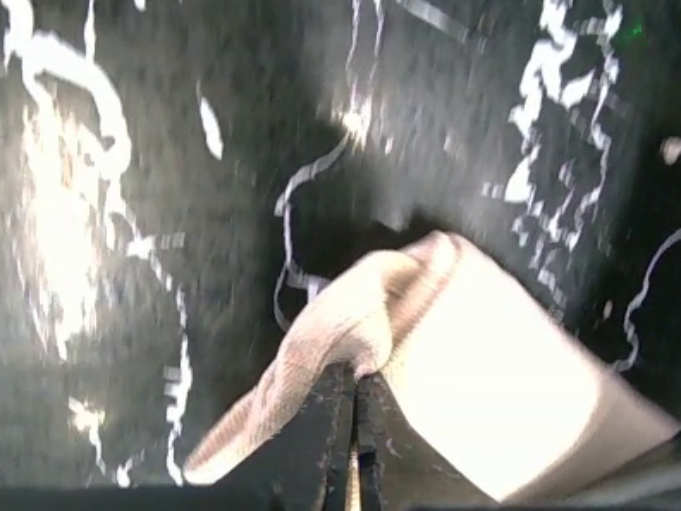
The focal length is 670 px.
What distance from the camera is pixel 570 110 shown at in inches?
5.73

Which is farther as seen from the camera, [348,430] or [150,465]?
[150,465]

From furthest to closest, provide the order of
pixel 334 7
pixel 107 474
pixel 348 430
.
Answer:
pixel 107 474, pixel 334 7, pixel 348 430

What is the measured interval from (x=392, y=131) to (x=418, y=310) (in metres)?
0.04

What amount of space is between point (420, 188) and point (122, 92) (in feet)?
0.21

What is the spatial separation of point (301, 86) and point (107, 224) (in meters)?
0.05

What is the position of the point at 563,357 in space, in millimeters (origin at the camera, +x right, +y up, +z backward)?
(53, -24, -156)

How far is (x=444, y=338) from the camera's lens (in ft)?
0.48

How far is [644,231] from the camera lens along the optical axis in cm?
15.6

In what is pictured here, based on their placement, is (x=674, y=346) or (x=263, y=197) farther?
(x=674, y=346)

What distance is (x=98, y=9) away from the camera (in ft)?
0.42

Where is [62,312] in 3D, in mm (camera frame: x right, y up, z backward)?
(-59, -12, -145)

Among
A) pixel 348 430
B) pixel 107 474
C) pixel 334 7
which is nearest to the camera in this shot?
pixel 348 430

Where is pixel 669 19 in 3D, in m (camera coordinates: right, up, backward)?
(0.070, 0.050, -0.142)

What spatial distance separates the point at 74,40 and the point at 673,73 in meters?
0.12

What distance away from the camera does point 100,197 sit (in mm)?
139

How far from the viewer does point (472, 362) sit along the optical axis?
0.15 meters

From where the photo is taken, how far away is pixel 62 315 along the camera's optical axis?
145 mm

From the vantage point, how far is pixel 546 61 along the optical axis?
142 millimetres

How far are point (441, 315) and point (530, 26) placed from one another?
0.208 feet

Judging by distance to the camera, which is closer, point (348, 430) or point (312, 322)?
point (348, 430)

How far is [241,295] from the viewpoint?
149 millimetres

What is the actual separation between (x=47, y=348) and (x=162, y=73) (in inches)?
2.52
